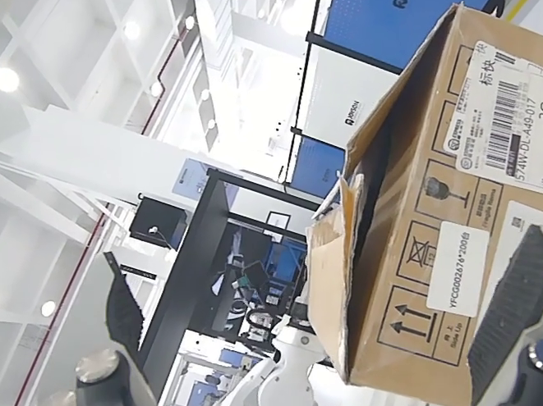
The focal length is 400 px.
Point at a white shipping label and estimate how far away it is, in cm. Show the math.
Pixel: (458, 267)
Opposite edges: (451, 312), (467, 225)
Size in the image = √((467 − 451)² + (312 − 225)²) = 88 px
Actual size ≈ 4.9 cm
Distance = focal length × actual size / size in the image = 400 × 4.9 / 88 = 22.3 cm
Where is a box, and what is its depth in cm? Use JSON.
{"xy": [502, 130], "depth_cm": 24.1}
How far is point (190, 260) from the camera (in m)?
1.056
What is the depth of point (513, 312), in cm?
9.0
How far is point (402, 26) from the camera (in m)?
2.678
